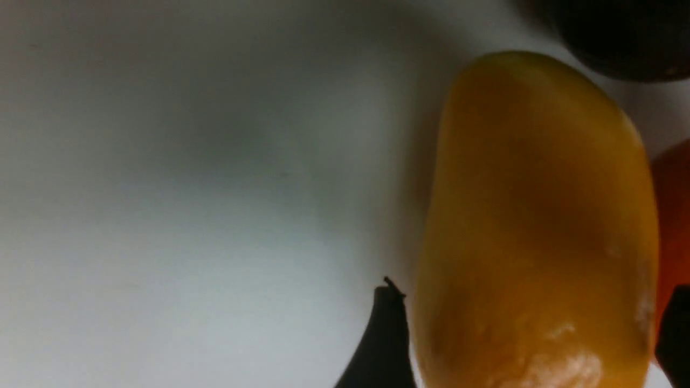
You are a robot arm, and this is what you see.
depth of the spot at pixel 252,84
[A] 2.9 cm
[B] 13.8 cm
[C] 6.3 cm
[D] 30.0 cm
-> B
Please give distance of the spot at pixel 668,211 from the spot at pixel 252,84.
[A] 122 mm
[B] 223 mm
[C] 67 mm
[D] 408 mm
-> A
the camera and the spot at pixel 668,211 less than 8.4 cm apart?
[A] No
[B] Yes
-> A
